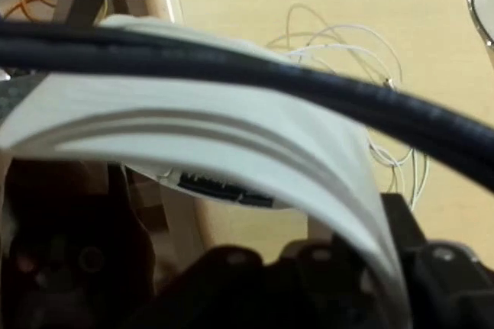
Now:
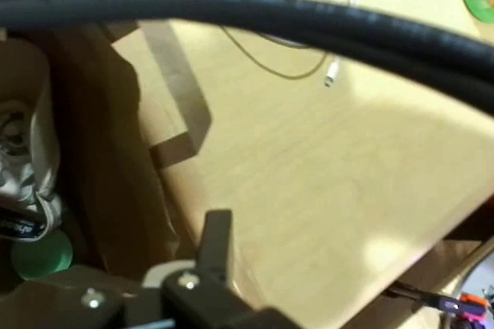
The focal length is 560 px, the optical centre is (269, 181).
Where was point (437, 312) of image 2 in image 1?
out of view
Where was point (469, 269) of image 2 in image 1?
out of view
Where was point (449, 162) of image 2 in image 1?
out of view
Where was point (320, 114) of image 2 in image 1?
hidden
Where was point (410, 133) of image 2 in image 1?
hidden
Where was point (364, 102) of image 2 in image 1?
hidden
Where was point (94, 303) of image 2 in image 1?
on the gripper
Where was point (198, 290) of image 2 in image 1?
on the gripper
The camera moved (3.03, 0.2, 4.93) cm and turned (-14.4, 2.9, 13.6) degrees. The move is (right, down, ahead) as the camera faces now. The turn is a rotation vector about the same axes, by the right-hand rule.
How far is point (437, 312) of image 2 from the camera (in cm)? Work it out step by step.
In image 1: out of view, so can't triangulate
Depth ≈ 68.7 cm
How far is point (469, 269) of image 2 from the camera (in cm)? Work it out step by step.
In image 1: out of view, so can't triangulate
Depth ≈ 71.2 cm
